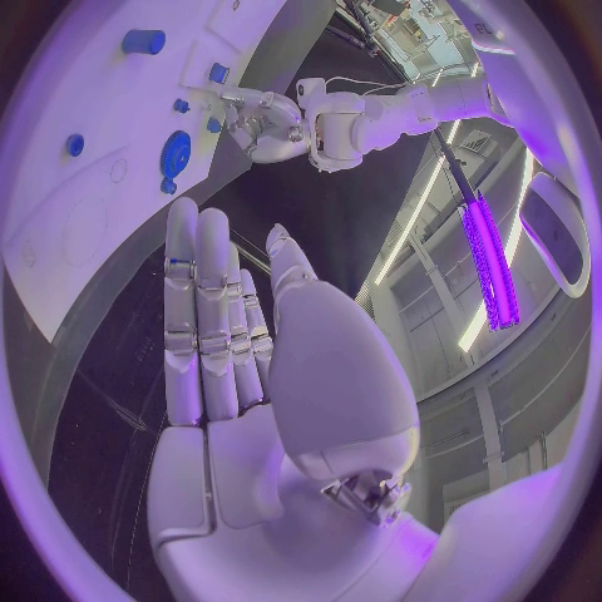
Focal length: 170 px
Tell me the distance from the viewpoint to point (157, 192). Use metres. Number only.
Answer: 0.189
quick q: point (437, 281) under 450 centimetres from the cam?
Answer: Yes
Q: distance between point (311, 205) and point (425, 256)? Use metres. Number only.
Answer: 2.034
